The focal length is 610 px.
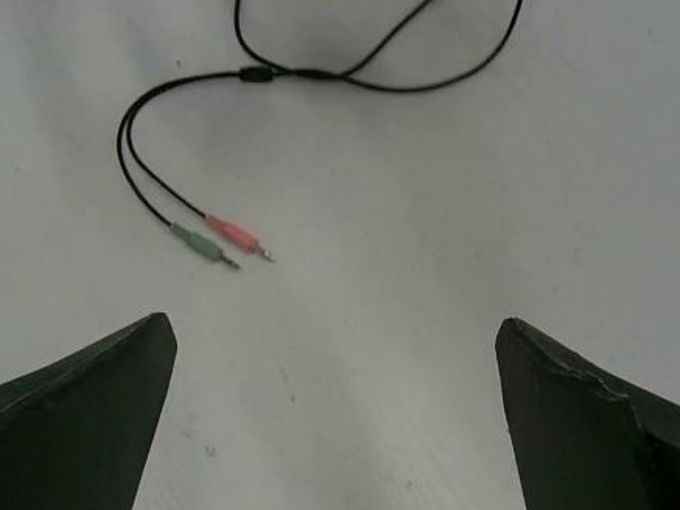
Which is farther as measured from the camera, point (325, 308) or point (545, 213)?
point (545, 213)

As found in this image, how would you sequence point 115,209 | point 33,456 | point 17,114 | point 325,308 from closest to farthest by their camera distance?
1. point 33,456
2. point 325,308
3. point 115,209
4. point 17,114

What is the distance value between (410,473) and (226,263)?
0.148 metres

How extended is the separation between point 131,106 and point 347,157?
137 millimetres

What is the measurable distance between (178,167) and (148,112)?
0.146ft

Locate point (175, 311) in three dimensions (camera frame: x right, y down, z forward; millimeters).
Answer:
(-88, 30, 329)

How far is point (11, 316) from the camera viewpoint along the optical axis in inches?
12.86

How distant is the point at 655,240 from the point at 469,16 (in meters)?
0.192

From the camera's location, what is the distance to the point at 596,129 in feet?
1.237

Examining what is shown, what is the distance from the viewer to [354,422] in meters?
0.307

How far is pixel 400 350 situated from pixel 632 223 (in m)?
0.159

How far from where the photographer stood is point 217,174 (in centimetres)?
36.2

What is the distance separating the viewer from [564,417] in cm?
10.5

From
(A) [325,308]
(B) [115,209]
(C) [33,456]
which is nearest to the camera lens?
(C) [33,456]

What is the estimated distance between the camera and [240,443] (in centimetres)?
30.2

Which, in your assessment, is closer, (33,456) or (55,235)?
(33,456)

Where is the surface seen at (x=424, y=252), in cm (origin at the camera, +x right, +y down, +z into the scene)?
(4.8, -0.1, 34.4)

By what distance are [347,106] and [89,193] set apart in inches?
6.38

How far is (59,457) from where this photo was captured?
9.4 centimetres

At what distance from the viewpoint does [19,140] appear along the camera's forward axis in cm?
37.0

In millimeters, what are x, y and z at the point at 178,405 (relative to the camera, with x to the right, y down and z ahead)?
(-82, 76, 309)

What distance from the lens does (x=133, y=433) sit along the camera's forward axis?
12.6 centimetres

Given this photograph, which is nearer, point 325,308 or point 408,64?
point 325,308
